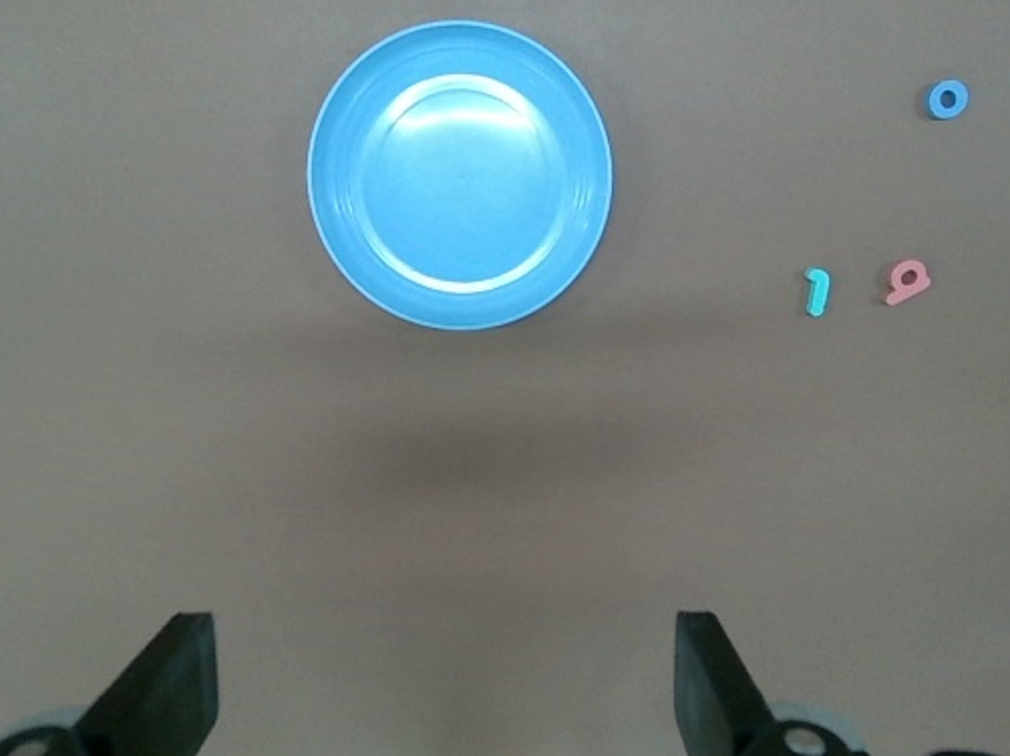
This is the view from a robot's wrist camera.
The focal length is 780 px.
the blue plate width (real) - 19.6 centimetres
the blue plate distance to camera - 51.9 centimetres
